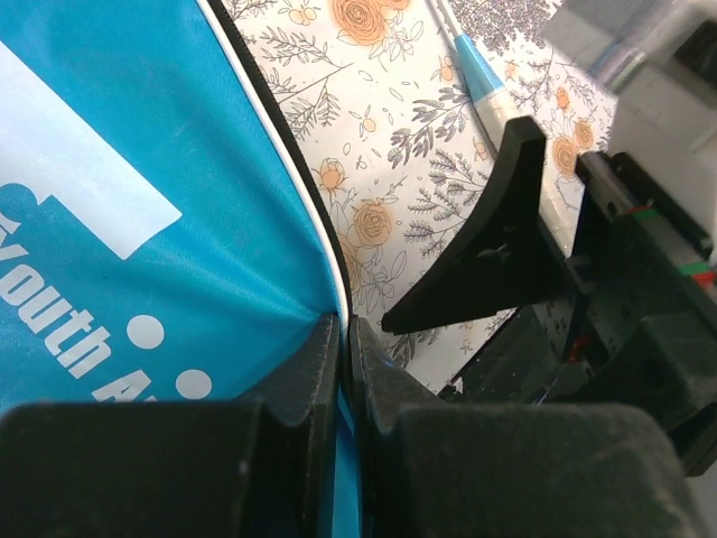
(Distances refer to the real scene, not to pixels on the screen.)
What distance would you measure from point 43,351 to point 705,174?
199mm

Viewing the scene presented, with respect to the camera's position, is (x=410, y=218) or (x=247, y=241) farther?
(x=410, y=218)

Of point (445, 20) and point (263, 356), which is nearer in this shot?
point (263, 356)

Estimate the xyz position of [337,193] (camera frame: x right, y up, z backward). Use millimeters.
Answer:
(-7, 47, -262)

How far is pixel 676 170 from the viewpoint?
0.123m

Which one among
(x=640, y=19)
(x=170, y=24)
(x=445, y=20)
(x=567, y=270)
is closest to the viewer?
(x=640, y=19)

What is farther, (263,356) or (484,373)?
(484,373)

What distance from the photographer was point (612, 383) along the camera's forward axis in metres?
0.120

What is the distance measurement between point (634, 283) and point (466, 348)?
6.70 inches

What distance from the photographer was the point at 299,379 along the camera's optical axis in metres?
0.090

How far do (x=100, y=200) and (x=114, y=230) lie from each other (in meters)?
0.011

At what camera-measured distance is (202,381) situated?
5.80 inches

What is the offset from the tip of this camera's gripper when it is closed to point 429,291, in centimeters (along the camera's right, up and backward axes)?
(4.1, 0.9, -6.9)

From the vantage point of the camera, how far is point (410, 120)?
29.8 centimetres

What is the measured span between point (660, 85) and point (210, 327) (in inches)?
5.49

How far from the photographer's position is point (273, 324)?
0.143 meters

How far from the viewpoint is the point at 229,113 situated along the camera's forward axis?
141mm

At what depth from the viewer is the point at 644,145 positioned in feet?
0.442

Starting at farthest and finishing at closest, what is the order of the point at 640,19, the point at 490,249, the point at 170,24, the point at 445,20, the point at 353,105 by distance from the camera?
the point at 445,20 > the point at 353,105 > the point at 490,249 > the point at 170,24 > the point at 640,19

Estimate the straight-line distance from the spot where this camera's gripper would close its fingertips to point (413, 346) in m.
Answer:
0.137

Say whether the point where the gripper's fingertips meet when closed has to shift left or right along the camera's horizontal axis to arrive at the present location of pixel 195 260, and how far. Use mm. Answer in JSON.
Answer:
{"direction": "left", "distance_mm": 48}

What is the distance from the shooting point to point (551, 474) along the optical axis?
0.030m

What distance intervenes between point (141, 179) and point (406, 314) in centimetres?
13.9

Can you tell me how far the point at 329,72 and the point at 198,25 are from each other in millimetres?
141

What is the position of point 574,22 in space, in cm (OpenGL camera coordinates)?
(5.9, 6.5, -11.3)

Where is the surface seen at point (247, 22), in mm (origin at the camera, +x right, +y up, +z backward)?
(-58, 141, -246)

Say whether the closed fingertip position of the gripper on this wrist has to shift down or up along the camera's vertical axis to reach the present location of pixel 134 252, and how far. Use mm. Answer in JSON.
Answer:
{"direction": "up", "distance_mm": 25}
